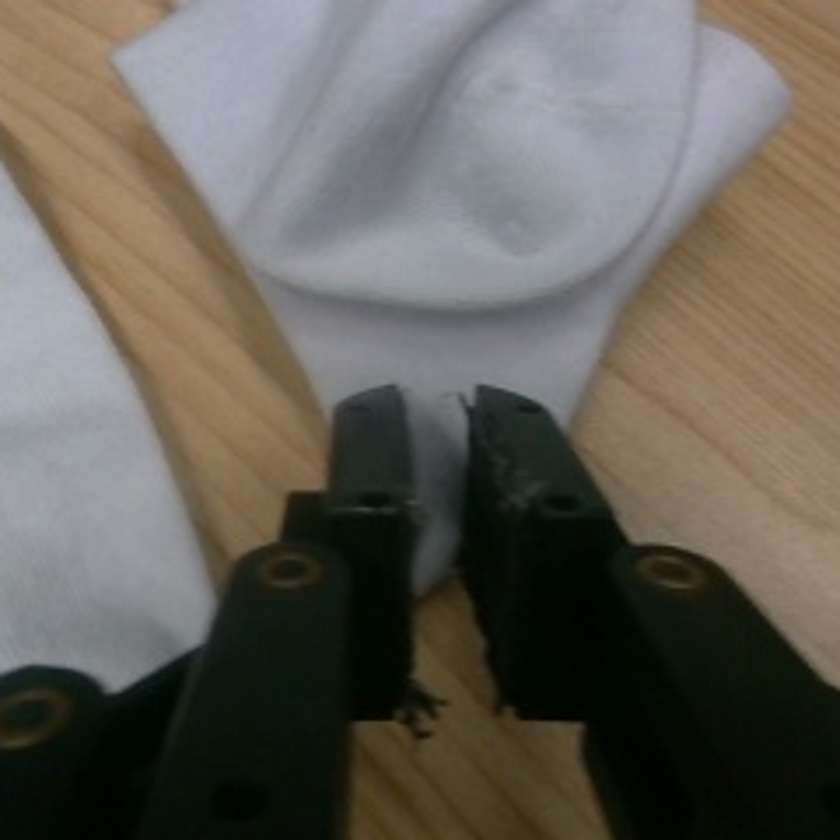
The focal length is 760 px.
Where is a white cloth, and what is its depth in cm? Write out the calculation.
Pixel: (456, 155)
Opposite edges: (278, 311), (737, 41)
Size in the image = √((737 − 278)² + (311 − 41)²) = 533 px
Physical size ≈ 7.7 cm
Depth = focal length × physical size ÷ size in the image = 760 × 7.7 ÷ 533 = 11.0 cm
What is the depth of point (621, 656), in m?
0.07
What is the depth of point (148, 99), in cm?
11.0
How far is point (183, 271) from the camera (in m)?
0.12
